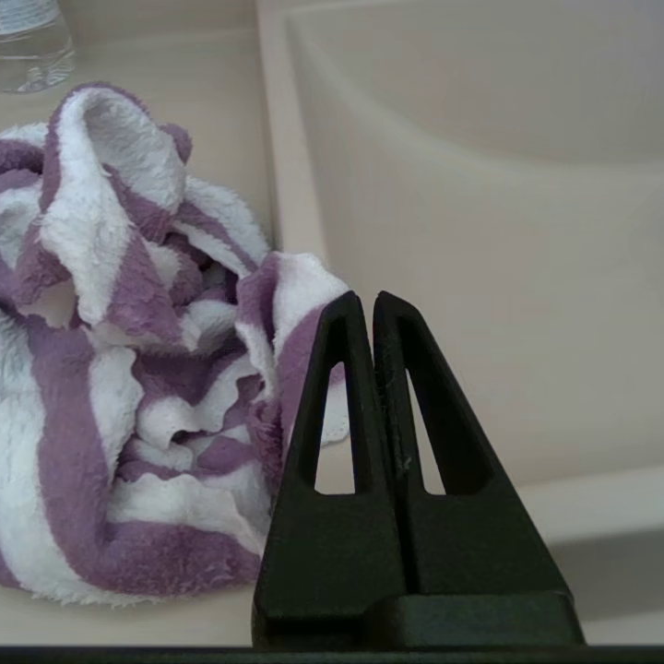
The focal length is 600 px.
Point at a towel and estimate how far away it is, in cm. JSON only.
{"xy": [74, 369], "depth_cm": 19.8}
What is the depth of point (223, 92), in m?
0.403
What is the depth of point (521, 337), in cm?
30.8
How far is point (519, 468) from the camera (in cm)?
25.5
